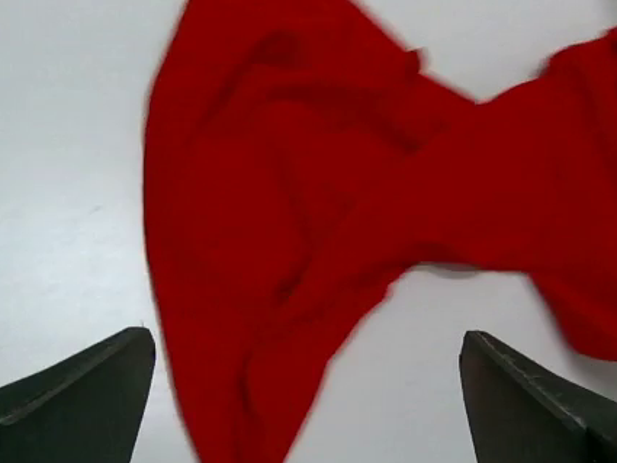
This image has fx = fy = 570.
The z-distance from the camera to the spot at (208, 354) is 33 centimeters.
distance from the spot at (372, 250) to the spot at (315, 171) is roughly 7 centimeters
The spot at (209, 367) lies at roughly 32 centimeters from the camera.
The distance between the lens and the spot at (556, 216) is 47 centimeters.
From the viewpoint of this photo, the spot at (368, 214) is 39 centimeters away.
